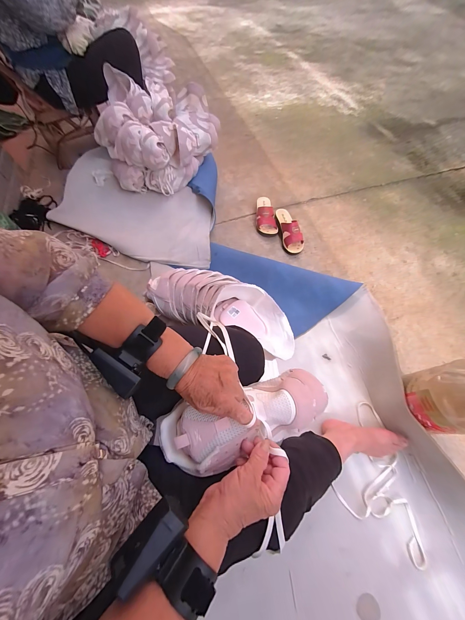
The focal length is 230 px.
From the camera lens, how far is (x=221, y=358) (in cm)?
32.9

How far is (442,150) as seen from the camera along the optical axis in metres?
1.30

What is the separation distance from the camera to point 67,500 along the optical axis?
0.17m

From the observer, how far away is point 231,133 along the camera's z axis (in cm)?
129.8

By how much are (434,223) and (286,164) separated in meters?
0.75

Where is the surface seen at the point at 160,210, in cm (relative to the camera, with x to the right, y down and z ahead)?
(-34.0, -46.8, 108.3)

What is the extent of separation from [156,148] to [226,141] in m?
0.54

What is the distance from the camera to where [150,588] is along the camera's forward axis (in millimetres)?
205

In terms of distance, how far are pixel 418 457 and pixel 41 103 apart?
6.204ft

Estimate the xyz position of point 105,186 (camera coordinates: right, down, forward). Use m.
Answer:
(-0.642, -0.626, 1.166)

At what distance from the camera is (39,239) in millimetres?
234

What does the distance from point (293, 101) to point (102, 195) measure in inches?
53.79

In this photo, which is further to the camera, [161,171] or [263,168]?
[263,168]

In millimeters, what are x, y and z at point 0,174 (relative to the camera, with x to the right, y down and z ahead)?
(-1064, -621, 1059)

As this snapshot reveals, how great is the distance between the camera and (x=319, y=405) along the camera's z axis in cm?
34.7

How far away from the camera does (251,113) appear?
1.47 meters

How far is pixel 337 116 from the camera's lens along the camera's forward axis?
1.44 m

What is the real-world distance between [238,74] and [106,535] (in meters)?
2.50

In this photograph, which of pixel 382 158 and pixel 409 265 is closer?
pixel 409 265

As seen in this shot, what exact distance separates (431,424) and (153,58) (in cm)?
169.7

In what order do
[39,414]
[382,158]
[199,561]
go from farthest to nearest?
1. [382,158]
2. [199,561]
3. [39,414]

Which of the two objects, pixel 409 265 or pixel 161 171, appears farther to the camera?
pixel 161 171

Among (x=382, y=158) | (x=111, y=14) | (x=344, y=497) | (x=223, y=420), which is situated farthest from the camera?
(x=382, y=158)
